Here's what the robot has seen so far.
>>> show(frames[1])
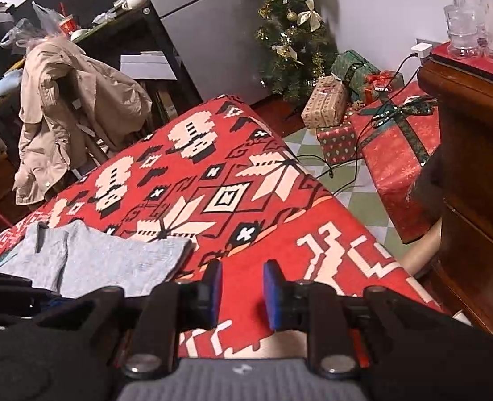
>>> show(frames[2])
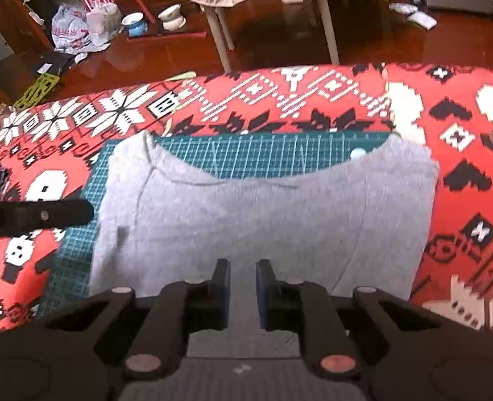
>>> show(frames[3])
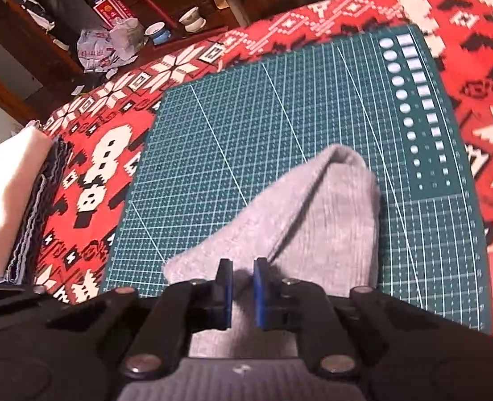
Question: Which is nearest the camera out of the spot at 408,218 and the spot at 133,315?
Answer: spot at 133,315

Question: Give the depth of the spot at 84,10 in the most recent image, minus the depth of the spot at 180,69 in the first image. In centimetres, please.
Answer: 55.6

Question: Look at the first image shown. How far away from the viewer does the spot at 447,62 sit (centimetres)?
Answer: 30.8

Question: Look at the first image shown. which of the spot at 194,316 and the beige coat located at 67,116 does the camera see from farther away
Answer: beige coat located at 67,116

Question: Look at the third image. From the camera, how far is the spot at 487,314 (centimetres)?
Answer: 13.6

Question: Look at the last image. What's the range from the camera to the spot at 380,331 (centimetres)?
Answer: 6.6

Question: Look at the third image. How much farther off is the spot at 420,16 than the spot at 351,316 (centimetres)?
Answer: 18.6

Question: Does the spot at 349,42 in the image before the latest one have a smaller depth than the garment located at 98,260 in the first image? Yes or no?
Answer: no

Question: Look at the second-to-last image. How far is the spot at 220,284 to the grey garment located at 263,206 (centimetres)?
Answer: 12.6

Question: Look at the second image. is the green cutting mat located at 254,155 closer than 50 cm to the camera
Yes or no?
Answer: yes

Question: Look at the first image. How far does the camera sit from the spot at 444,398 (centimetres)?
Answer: 4.1

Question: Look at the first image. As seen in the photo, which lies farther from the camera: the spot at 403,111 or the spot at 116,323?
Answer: spot at 403,111

